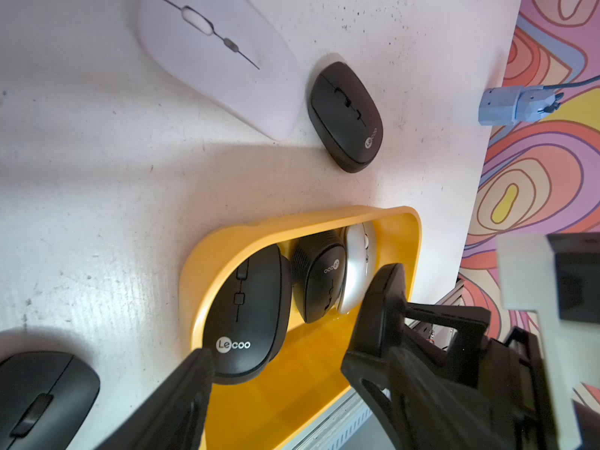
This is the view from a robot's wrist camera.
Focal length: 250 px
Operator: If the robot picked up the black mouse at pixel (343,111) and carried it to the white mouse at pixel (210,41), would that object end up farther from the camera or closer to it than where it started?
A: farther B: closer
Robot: B
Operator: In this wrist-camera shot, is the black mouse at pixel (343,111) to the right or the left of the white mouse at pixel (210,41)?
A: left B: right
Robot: B
